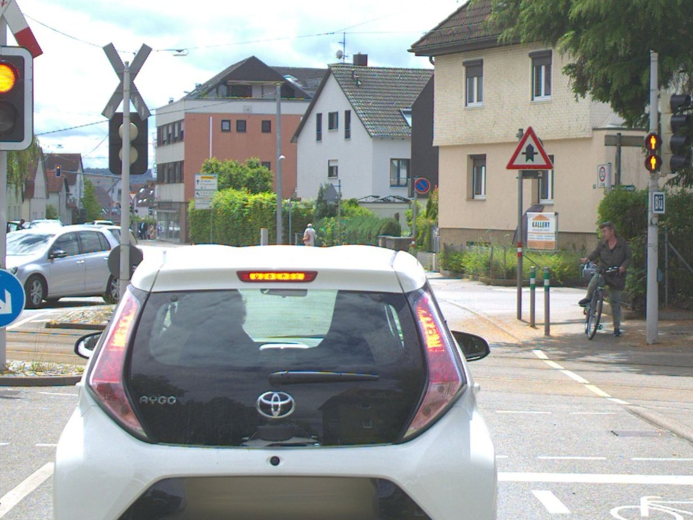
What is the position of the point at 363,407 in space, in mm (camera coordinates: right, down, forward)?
(60, 514, 6783)

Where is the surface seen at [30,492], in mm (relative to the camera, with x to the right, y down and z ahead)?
(-1839, 1343, 11197)

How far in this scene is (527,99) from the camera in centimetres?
5593

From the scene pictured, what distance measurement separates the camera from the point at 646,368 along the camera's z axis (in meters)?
23.9

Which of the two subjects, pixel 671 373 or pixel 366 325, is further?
pixel 671 373

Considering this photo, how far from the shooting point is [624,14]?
27093 mm

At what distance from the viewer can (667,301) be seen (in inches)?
1050

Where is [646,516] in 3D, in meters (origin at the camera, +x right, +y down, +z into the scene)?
(1.66, 1.41, 10.68)

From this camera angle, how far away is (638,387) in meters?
21.4

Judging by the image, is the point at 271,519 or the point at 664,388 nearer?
the point at 271,519

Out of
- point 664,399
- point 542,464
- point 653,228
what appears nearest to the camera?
point 542,464

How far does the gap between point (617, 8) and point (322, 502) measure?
21.1m

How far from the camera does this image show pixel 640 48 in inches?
1201

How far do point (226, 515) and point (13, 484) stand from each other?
16.6ft

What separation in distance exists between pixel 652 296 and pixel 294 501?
79.4 feet

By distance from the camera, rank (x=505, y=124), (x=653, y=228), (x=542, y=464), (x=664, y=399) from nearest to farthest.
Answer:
1. (x=542, y=464)
2. (x=664, y=399)
3. (x=653, y=228)
4. (x=505, y=124)

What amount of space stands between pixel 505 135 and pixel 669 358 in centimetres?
3222

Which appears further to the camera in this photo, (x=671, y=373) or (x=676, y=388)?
(x=671, y=373)

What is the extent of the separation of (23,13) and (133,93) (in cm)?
1252

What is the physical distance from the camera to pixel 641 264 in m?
28.0

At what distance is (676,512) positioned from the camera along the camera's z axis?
10903 mm

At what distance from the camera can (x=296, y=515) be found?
6899mm

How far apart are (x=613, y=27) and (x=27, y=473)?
56.5 ft
